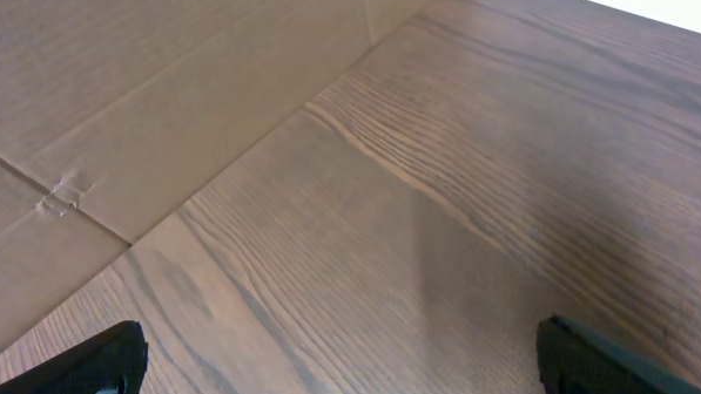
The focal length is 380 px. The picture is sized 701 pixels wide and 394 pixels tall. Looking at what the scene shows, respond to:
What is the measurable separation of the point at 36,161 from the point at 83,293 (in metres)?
0.16

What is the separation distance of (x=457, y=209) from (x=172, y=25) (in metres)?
0.30

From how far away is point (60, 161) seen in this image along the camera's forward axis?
319 millimetres

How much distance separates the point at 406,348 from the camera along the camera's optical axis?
0.31 meters

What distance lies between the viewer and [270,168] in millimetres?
440

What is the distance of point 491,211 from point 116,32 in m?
0.35

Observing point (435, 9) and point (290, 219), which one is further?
point (435, 9)

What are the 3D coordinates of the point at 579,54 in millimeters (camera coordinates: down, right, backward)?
(-166, 266, -440)

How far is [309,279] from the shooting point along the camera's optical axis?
0.36 meters

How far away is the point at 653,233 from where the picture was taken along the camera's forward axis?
31.8cm

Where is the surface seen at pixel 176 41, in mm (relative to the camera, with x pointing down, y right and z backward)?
(-137, -153, -335)

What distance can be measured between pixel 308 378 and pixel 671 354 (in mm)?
273

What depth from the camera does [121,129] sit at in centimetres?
34.1

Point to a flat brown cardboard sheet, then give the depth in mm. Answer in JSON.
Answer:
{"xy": [150, 95], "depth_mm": 344}

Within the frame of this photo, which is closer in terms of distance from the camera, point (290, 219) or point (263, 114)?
point (290, 219)

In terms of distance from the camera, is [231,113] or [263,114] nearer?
[231,113]

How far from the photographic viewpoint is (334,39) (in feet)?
1.51

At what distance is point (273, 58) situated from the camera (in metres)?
0.41
